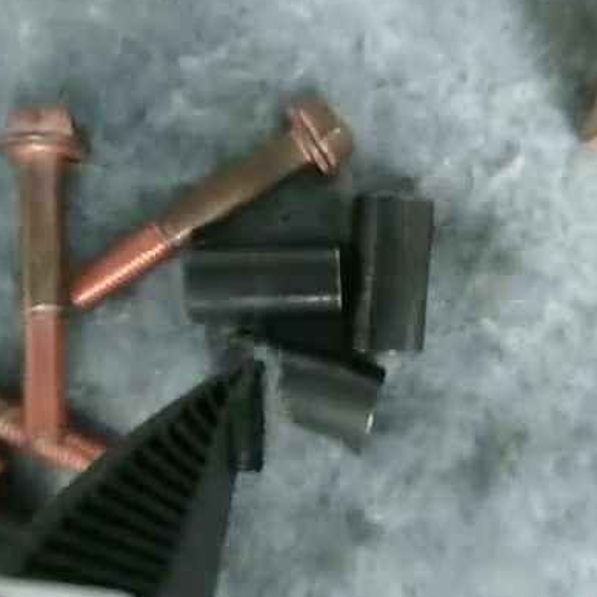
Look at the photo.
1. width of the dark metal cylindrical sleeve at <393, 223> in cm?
1.5 cm
